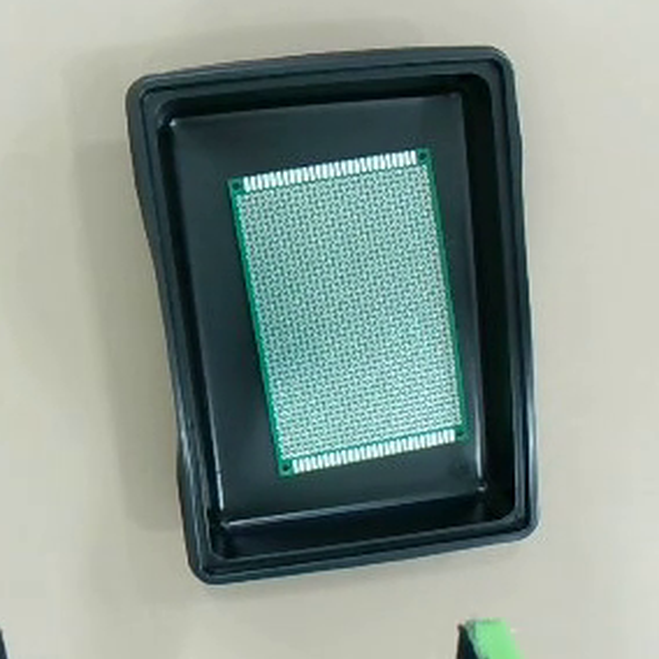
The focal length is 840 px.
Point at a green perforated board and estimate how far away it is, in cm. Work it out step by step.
Pixel: (337, 237)
Edges: (328, 164), (379, 456)
Span in the image = sqrt((379 - 328)^2 + (456 - 164)^2) = 296 px
True span: about 11.9 cm
Depth = focal length * true span / span in the image = 840 * 11.9 / 296 = 33.8 cm
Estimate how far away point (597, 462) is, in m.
0.347
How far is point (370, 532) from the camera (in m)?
0.326
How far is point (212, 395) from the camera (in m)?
0.330
